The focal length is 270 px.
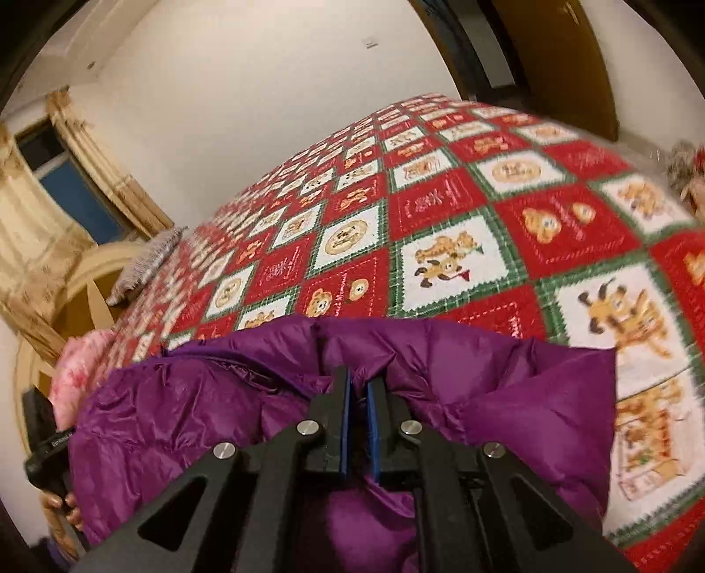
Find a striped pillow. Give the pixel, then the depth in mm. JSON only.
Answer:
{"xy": [150, 260], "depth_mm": 1254}

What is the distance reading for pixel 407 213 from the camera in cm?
26.3

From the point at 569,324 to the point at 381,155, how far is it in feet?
1.39

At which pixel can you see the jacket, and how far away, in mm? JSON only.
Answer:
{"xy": [198, 396], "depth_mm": 149}

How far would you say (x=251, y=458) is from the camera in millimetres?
66

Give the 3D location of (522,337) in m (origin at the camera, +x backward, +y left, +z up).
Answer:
(-0.127, -0.091, -0.018)

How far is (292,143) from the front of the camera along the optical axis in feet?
6.01

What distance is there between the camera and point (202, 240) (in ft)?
2.82

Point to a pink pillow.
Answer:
[83, 366]

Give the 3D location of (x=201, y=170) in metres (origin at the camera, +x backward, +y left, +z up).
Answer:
(-1.886, 1.338, 1.166)

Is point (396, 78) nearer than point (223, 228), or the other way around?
point (223, 228)

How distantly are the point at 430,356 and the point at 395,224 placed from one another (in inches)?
6.61

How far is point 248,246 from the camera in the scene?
1.462 ft

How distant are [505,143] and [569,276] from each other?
0.773 ft

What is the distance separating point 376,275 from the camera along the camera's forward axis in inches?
8.79

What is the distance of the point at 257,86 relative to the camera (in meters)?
1.47

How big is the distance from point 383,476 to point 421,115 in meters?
0.69

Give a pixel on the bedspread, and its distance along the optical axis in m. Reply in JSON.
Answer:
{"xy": [440, 199], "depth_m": 0.250}

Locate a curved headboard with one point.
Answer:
(88,300)

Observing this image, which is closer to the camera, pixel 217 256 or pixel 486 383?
pixel 486 383

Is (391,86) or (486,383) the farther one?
(391,86)

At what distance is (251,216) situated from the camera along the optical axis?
0.62 m
